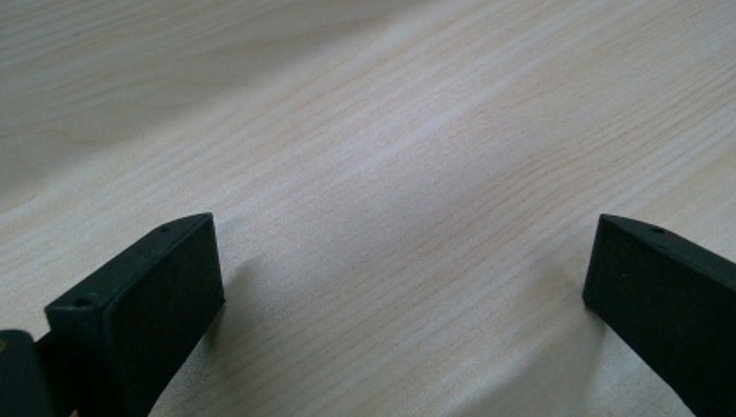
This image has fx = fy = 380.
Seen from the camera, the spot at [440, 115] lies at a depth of 7 inches.
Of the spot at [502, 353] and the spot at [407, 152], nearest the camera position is the spot at [502, 353].
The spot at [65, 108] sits 7 inches from the camera.
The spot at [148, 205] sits 6 inches from the camera.
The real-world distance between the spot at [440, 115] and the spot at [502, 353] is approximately 4 inches.
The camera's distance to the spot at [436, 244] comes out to 6 inches.
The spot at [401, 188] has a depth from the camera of 6 inches.
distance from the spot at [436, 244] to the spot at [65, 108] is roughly 7 inches
